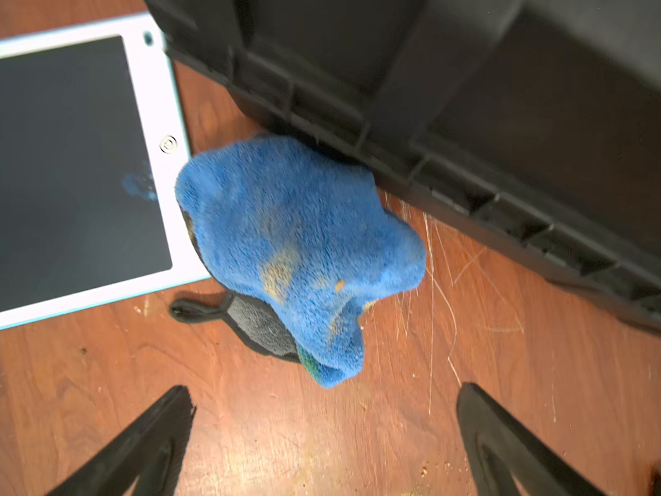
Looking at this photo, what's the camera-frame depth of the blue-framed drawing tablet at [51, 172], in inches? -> 7.8 inches
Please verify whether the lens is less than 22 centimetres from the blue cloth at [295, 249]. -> yes
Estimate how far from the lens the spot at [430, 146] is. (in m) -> 0.101 metres
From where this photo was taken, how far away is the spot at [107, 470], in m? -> 0.062 metres
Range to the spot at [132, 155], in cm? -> 20.2 centimetres
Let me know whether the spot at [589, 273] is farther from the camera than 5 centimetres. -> yes
